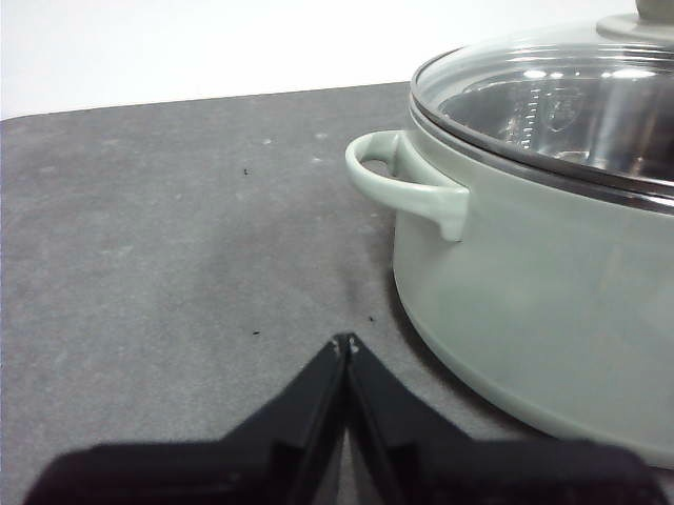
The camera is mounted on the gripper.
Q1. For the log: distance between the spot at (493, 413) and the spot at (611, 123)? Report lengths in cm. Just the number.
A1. 21.4

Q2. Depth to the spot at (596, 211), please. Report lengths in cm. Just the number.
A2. 15.4

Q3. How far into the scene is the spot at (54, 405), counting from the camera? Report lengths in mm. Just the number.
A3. 257

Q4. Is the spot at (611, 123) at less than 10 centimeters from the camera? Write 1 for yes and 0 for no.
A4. 0

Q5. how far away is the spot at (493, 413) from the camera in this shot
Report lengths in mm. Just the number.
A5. 245

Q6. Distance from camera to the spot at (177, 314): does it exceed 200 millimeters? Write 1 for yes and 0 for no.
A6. 1

